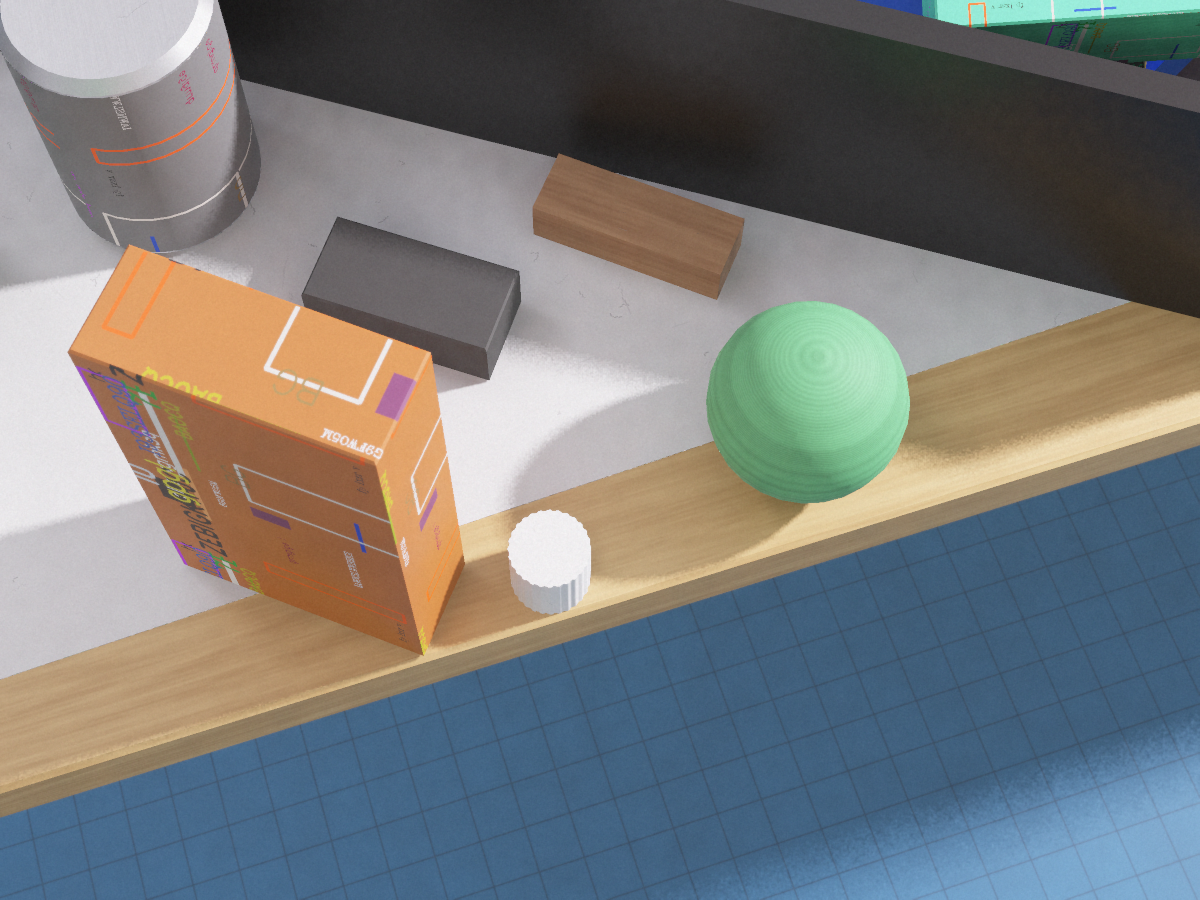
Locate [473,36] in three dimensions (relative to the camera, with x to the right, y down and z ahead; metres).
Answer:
(-0.045, -0.148, 0.671)

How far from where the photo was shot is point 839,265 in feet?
2.329

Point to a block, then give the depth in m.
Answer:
[637, 226], 0.694 m

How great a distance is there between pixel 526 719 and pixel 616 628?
9.9 cm

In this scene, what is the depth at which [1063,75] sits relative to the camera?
1.974 ft

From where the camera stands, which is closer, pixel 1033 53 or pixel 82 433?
pixel 1033 53

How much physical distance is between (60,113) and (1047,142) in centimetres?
33.2

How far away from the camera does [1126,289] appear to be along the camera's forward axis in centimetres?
69.8

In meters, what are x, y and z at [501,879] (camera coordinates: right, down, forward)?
(-0.072, 0.313, 1.361)

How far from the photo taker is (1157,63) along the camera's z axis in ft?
2.352

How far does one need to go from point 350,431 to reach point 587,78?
0.745 ft

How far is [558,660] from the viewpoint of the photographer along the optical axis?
142.9cm

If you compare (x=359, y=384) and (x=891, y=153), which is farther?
(x=891, y=153)

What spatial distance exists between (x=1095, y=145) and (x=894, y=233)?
10.1cm

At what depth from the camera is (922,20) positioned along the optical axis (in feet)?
2.001

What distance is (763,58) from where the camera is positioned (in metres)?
0.635

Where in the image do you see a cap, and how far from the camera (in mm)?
(549, 561), 631 mm

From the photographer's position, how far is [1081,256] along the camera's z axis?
0.687 metres

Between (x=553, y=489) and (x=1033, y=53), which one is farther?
(x=553, y=489)
